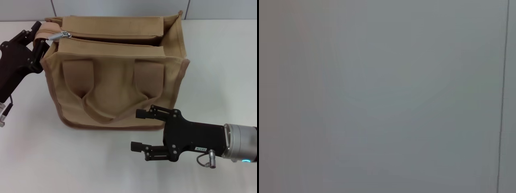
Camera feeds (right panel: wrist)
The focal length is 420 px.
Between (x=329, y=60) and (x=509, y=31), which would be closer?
(x=329, y=60)

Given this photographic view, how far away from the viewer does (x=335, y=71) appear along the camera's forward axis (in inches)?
17.88

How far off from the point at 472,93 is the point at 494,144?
3.39 inches

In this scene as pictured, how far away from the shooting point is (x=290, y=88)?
0.424 metres

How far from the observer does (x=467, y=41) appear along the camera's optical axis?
590 mm

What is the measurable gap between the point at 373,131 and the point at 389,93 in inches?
1.94

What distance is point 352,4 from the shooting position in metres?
0.471

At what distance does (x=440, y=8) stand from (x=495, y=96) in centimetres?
16.0

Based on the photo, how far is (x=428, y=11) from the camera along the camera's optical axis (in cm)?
54.3

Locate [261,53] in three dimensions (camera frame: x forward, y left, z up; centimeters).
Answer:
(40.9, 12.1, 4.2)

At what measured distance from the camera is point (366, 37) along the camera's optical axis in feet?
1.572

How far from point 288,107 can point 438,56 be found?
0.715ft

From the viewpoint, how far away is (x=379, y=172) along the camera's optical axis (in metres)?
0.482

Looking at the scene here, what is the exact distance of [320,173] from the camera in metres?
0.438

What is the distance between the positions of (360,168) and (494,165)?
23.3 centimetres

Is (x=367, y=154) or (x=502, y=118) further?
(x=502, y=118)

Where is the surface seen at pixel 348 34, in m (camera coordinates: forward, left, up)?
(0.467, 0.043, 0.070)

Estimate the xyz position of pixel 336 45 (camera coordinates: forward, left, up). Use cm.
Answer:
(45.7, 5.5, 5.5)

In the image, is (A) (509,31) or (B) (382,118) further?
(A) (509,31)

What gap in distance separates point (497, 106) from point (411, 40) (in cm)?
18.8

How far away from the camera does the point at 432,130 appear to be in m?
0.534
